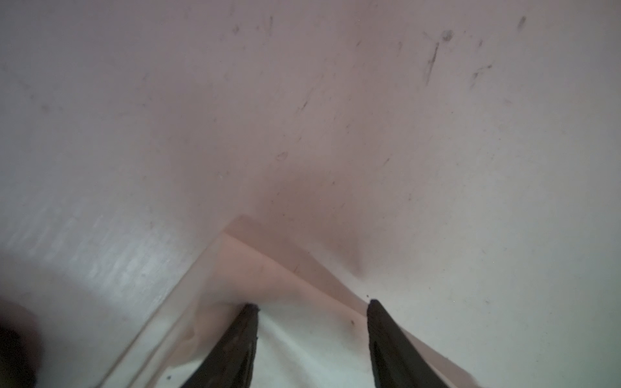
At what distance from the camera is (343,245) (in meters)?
0.10

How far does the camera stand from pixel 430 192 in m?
0.11

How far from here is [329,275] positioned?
10.5cm

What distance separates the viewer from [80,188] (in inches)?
2.93

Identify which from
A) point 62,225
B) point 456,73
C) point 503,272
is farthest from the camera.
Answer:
point 503,272

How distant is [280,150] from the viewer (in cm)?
8.9

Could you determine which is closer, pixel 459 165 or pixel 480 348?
pixel 459 165

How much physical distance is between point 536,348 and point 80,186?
0.27m

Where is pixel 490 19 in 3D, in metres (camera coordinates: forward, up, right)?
(0.101, 0.074, 0.083)

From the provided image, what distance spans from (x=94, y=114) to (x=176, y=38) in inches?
1.41

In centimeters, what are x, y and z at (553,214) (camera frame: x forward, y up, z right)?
(13.3, -1.3, 14.8)

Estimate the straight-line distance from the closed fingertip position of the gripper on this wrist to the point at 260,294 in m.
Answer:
0.02

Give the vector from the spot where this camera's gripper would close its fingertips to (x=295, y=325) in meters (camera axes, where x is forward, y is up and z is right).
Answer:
(0.007, -0.008, -0.007)

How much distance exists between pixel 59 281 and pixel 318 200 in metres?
0.10

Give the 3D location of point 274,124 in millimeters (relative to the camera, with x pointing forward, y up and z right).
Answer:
(86, 25, -15)

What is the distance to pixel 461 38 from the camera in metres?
0.10

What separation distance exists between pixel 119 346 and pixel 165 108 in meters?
0.09

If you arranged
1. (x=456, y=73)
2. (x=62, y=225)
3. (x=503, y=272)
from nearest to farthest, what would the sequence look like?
1. (x=62, y=225)
2. (x=456, y=73)
3. (x=503, y=272)

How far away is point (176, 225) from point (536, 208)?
0.19 metres

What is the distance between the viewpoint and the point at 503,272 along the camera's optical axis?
0.13m

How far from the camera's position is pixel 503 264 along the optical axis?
0.13 metres

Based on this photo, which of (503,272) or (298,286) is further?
(503,272)

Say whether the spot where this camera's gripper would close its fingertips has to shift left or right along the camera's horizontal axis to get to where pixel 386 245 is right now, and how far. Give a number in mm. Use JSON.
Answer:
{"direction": "right", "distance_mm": 38}

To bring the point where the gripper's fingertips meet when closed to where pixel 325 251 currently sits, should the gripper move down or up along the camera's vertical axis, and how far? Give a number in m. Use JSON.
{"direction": "up", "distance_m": 0.024}

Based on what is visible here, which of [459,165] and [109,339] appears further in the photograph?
[459,165]

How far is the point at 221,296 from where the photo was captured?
9.1 centimetres

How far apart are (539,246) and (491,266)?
0.04m
